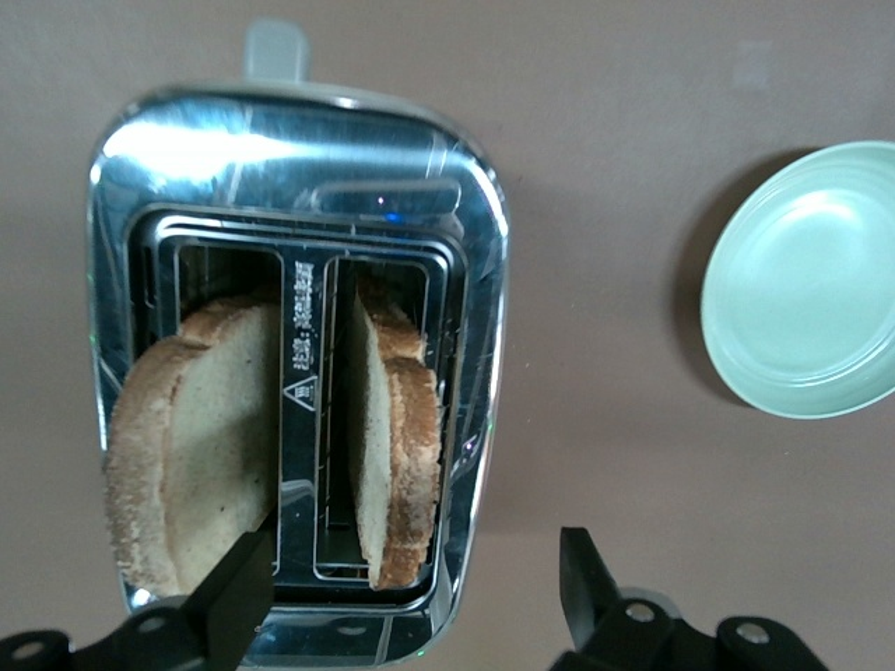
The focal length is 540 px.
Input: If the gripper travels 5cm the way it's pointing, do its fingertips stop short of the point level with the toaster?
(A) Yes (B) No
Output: (B) No
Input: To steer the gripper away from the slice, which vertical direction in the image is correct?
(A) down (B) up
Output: (A) down
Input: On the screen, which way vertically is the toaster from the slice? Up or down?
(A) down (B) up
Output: (B) up
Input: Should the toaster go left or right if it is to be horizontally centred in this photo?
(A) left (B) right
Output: (B) right
